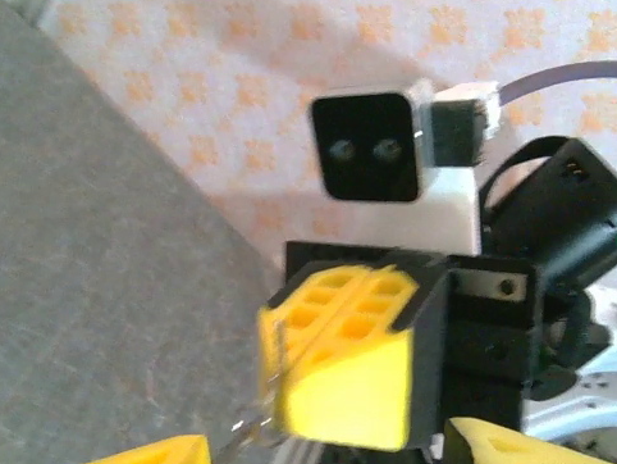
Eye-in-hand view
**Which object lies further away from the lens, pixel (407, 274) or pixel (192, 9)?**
pixel (192, 9)

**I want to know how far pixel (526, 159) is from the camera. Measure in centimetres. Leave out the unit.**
26.7

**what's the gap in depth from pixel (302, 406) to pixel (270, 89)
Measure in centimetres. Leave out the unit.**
61.7

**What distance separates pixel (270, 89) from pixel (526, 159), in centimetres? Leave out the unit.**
53.2

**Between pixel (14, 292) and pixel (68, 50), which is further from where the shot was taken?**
pixel (68, 50)

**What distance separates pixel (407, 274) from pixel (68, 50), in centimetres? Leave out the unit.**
83.2

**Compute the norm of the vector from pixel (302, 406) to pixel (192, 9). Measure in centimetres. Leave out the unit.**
73.4

